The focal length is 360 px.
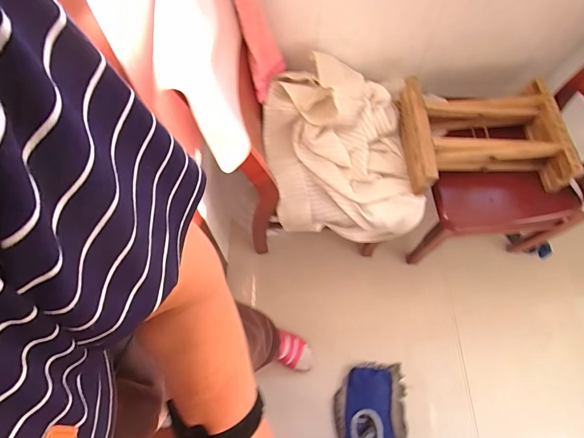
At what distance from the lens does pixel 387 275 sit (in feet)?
4.03

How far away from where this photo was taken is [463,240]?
1371 millimetres

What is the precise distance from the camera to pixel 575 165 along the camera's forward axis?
830 mm

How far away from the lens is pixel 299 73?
0.91 meters

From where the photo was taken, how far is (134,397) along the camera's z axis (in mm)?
388

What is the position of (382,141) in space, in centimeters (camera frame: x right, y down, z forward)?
(23.2, -20.0, 92.0)

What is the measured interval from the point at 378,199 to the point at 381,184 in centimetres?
4.2

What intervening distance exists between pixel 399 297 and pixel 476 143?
57.0cm

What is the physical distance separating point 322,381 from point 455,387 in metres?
0.40

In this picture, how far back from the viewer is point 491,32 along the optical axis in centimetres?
95.1

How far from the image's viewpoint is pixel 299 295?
48.20 inches

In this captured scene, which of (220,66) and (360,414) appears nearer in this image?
(220,66)

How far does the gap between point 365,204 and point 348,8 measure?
0.50m

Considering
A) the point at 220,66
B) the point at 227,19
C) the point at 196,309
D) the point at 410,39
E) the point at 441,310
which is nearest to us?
the point at 196,309

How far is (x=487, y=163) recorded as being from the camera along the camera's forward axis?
88.9 cm

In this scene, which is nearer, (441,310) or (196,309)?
(196,309)

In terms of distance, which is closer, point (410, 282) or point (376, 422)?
point (376, 422)

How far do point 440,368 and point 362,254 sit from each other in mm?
423

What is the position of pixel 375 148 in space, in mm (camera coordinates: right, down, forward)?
(214, -179, 913)

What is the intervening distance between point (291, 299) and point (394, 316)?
1.149ft

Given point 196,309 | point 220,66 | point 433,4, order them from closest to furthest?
point 196,309 → point 220,66 → point 433,4

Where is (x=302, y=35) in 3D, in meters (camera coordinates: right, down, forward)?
(0.030, -0.522, 1.015)

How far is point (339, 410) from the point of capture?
1.02 meters
